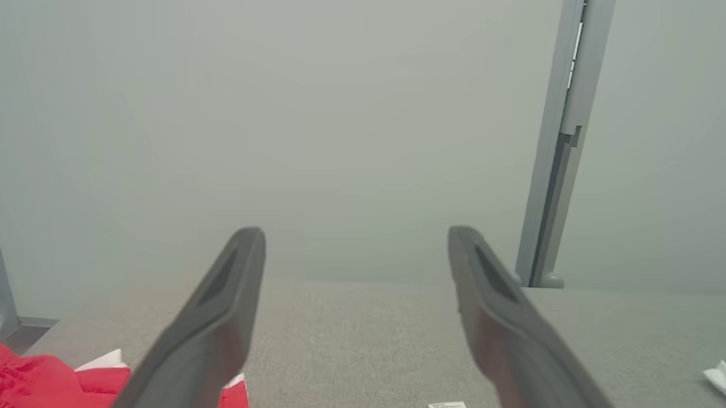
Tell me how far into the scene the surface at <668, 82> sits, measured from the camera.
27.2 in
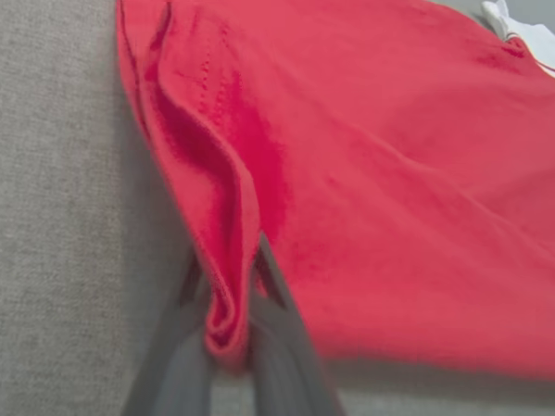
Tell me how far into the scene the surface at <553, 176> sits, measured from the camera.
10.0 in
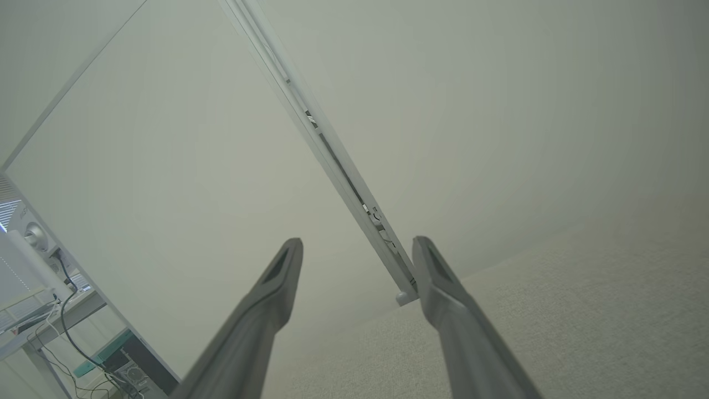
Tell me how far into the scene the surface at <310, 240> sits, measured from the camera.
30.4 in
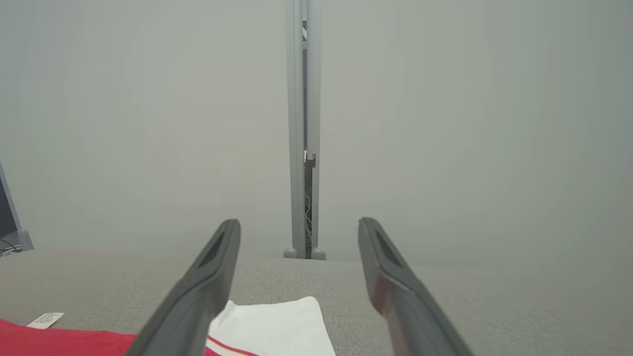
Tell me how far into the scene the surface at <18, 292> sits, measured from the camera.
14.5 in
